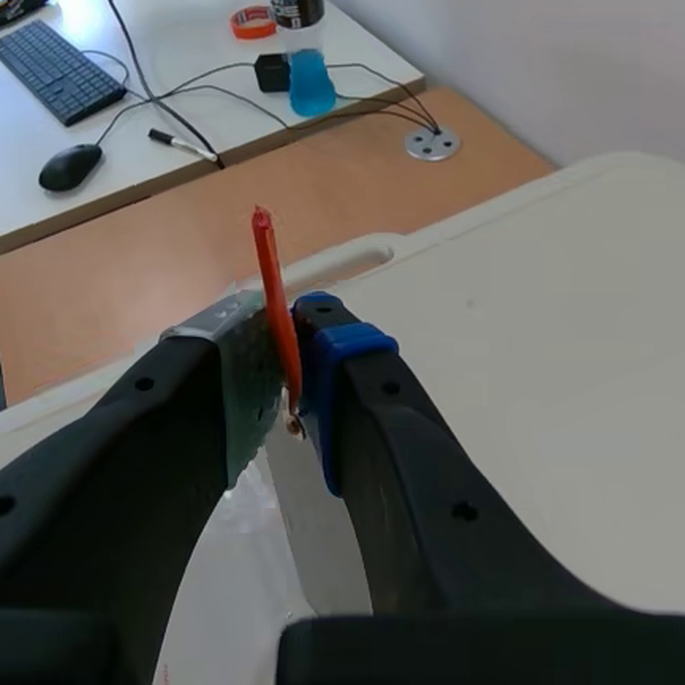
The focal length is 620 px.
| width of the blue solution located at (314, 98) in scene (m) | 0.06 |
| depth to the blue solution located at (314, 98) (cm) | 91 |
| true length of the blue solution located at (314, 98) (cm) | 9 |
